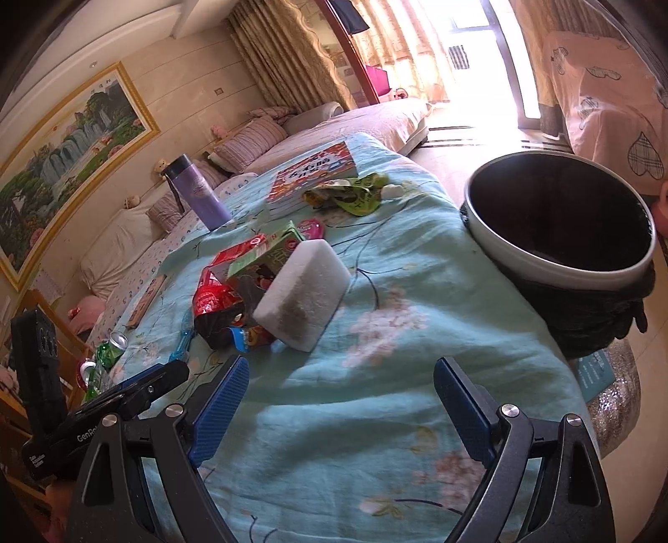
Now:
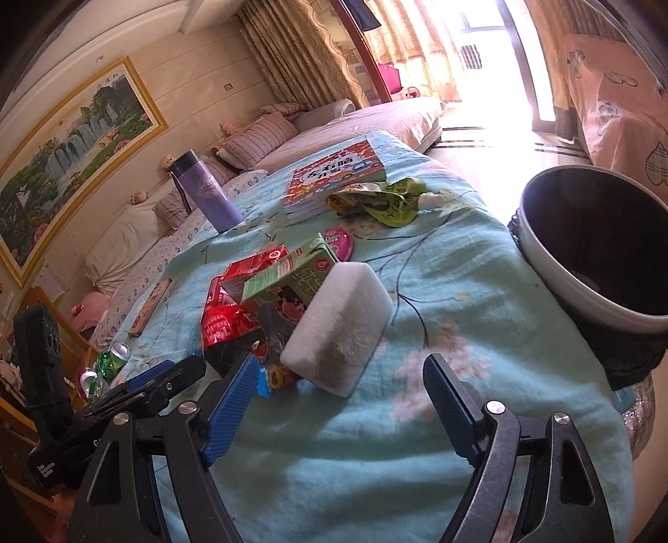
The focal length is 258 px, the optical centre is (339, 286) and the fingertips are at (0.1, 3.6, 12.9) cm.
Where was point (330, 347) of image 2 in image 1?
[291, 304]
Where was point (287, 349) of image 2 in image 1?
[258, 308]
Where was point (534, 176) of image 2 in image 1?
[486, 163]
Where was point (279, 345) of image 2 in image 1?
[253, 309]
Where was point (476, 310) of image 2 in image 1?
[421, 277]
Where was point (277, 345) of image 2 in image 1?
[253, 310]
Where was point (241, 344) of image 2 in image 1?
[226, 318]
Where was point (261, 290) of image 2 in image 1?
[242, 268]
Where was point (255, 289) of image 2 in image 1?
[237, 268]
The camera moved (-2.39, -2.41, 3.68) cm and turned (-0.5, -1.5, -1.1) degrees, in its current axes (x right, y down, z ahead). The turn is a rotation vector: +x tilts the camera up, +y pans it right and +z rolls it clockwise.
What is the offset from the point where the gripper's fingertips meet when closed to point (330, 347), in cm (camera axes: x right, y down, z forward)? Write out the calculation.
Match in image 1: (291, 304)
Lens distortion: small
Without the rotation = (291, 304) rotated by (0.5, 1.5, 1.1) degrees = (298, 301)
Parallax in y = 301 - 347 = -46 px
Pixels from centre = 301 - 286 = 15 px
Depth = (focal length * move down - pixels from centre * move ahead) / parallax = (258 * (-2.41) - 15 * 3.68) / (-46) = (-621.78 - 55.2) / (-46) = -676.98 / (-46) = 14.7 cm
Right of the camera = (x - centre x) * depth / focal length = (330 - 339) * 14.7 / 258 = -0.5 cm
Down from the camera = (y - centre y) * depth / focal length = (347 - 286) * 14.7 / 258 = 3.5 cm
From the fingertips = (right, down, depth) - fingertips = (-0.5, 3.5, 14.7) - (0.1, 3.6, 12.9) = (-0.6, -0.1, 1.8) cm
Is that point where the fingertips would close? no
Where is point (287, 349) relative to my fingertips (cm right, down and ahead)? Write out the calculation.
Match in image 1: (258, 308)
Lens distortion: small
Without the rotation = (258, 308) rotated by (0.5, 1.5, 1.1) degrees = (265, 304)
Parallax in y = 304 - 349 = -45 px
Pixels from centre = 304 - 286 = 18 px
Depth = (focal length * move down - pixels from centre * move ahead) / parallax = (258 * (-2.41) - 18 * 3.68) / (-45) = (-621.78 - 66.24) / (-45) = -688.02 / (-45) = 15.3 cm
Right of the camera = (x - centre x) * depth / focal length = (287 - 339) * 15.3 / 258 = -3.1 cm
Down from the camera = (y - centre y) * depth / focal length = (349 - 286) * 15.3 / 258 = 3.7 cm
From the fingertips = (right, down, depth) - fingertips = (-3.1, 3.7, 15.3) - (0.1, 3.6, 12.9) = (-3.2, 0.1, 2.4) cm
Is that point where the fingertips would close? no
